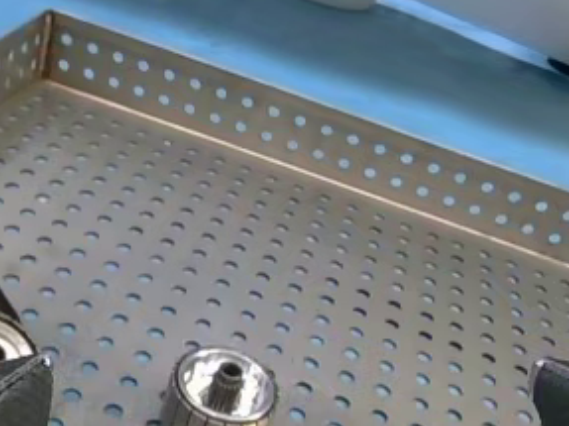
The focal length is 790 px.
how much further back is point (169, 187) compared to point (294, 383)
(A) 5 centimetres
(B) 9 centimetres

(B) 9 centimetres

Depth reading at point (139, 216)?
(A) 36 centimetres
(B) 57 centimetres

(A) 36 centimetres

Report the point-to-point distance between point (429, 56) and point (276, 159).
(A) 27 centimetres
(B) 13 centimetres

(A) 27 centimetres

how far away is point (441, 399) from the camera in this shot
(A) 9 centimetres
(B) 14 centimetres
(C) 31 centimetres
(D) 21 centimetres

(C) 31 centimetres

